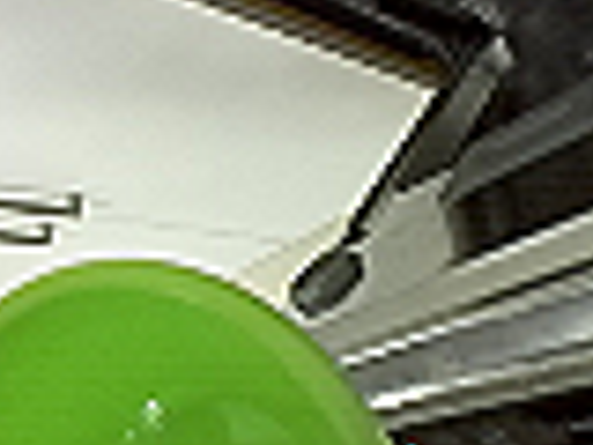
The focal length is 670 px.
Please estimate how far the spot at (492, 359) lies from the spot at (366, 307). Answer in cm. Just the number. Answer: 7.2
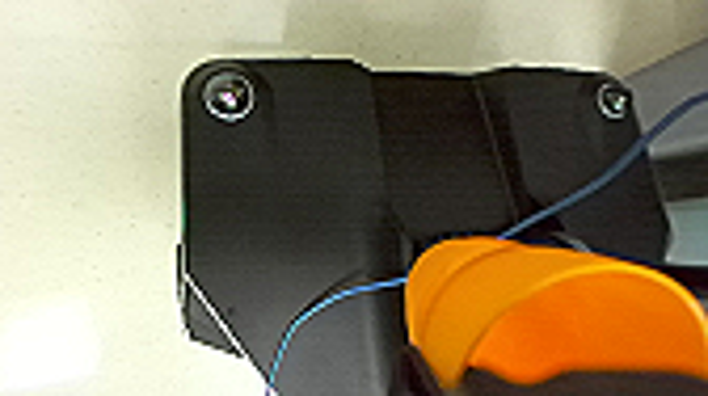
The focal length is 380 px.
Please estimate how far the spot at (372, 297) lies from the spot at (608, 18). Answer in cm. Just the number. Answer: 101.8
